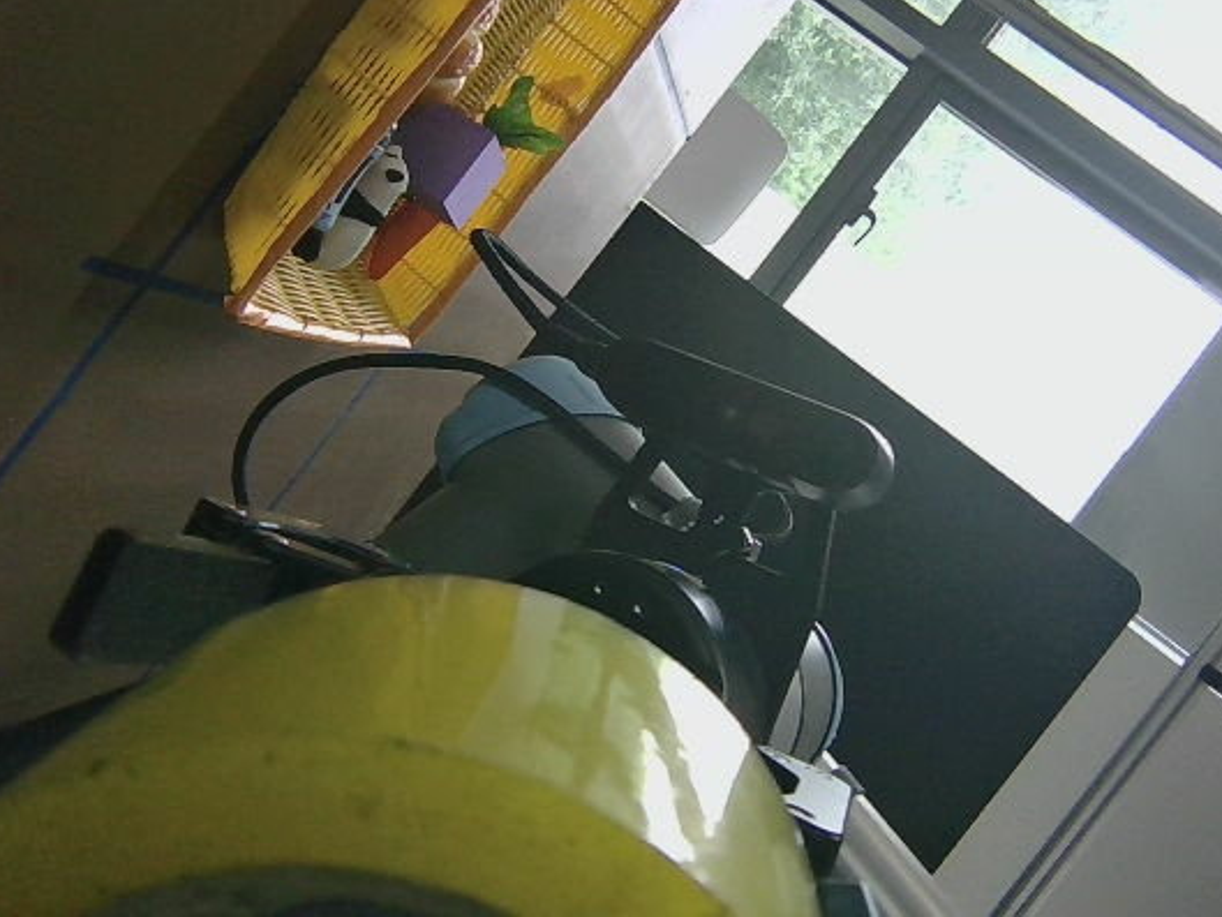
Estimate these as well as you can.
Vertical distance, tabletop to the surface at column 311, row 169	4.9 cm
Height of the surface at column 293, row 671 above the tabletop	32.7 cm
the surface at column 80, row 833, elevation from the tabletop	32.5 cm
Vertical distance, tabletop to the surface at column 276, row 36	0.0 cm
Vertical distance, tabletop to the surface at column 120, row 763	32.3 cm
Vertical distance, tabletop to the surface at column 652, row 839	36.2 cm
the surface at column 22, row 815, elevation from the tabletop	31.9 cm
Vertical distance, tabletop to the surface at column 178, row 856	33.2 cm
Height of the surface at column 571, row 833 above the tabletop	35.6 cm
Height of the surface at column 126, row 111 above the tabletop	0.0 cm
